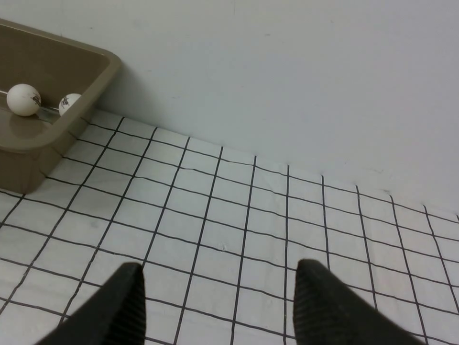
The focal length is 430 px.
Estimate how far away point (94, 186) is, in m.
0.490
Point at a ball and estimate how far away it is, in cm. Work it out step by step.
Position in the image: (24, 101)
Opposite edges: (24, 84), (24, 116)
Apparent size = 116 - 84 = 32 px
True size ≈ 3.9 cm
Distance from the camera = focal length * true size / apparent size = 430 * 3.9 / 32 = 52.4 cm
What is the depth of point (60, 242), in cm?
42.0
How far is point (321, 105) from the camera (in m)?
0.539
